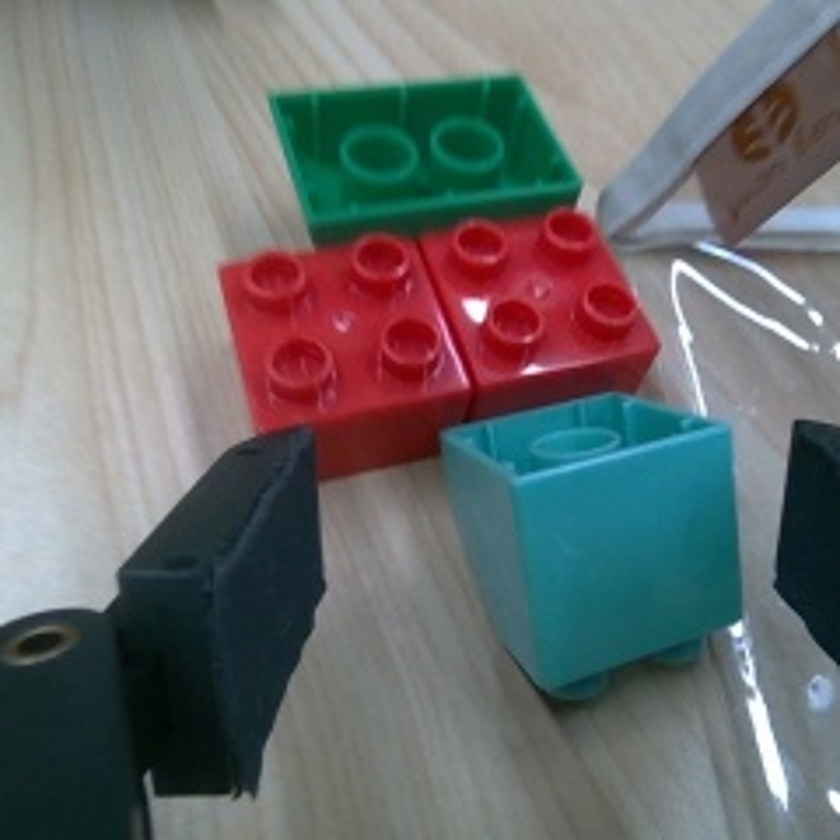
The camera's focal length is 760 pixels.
**Would pulling the teal block located at (600, 530) toward the green block located at (425, 159) mean dragging it to the left in the image?**
yes

**Looking at a transparency of this image from its reverse side, is the teal block located at (600, 530) to the left or right?**
left

**Scanning this photo from top to bottom, which do you reach first, the green block located at (425, 159) or the teal block located at (600, 530)?**
the green block

